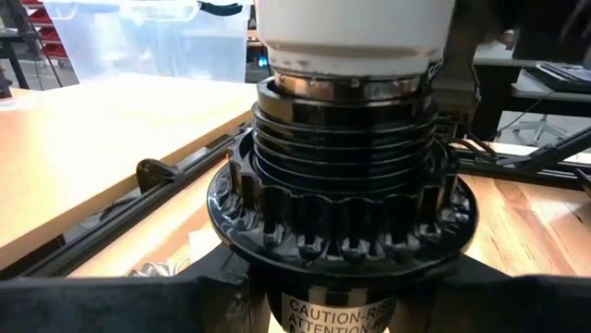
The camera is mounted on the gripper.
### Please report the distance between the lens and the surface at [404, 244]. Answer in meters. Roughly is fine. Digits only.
0.06

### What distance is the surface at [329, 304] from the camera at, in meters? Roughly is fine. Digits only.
0.07

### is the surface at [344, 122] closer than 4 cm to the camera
no

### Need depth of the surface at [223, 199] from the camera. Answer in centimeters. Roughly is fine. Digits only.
7

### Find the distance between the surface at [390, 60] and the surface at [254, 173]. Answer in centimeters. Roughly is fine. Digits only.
4

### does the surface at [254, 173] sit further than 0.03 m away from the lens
yes

